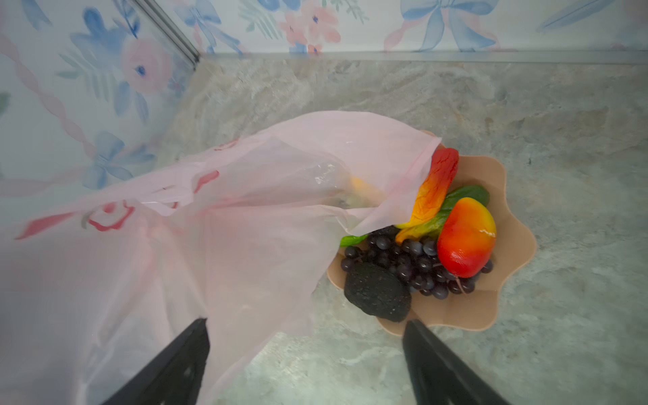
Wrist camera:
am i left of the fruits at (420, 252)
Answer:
Yes
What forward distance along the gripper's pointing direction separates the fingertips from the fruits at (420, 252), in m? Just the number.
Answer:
0.169
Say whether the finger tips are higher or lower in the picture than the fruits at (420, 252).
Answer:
Lower
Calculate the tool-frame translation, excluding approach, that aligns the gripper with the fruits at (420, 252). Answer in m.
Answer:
right by 0.138, down by 0.093
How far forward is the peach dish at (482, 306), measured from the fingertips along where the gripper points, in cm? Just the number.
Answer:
12.4
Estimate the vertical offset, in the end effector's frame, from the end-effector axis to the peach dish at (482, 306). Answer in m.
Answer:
down by 0.129
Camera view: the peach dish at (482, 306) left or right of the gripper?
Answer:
right
